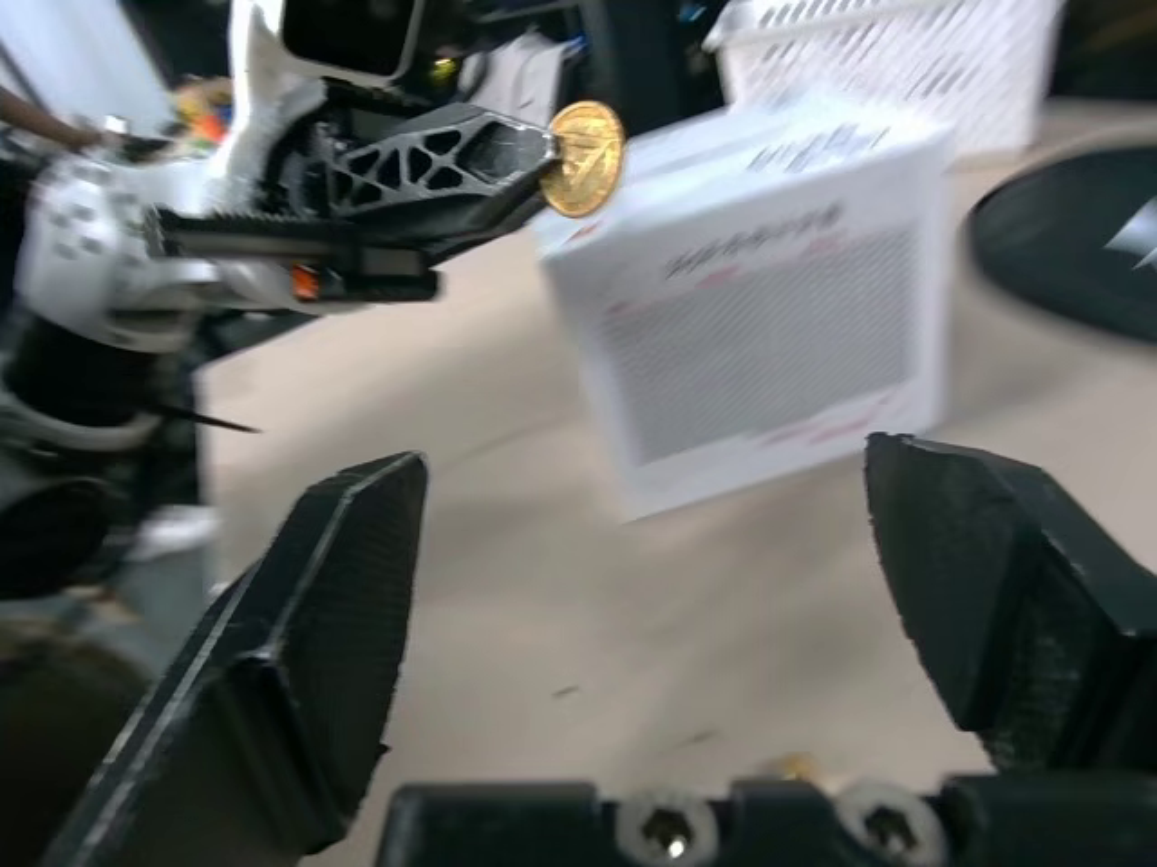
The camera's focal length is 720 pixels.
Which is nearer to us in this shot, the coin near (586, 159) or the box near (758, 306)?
the coin

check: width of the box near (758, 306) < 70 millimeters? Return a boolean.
false

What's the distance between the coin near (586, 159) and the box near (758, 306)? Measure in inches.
6.7 inches

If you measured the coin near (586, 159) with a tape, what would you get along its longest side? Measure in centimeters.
2.6 centimeters

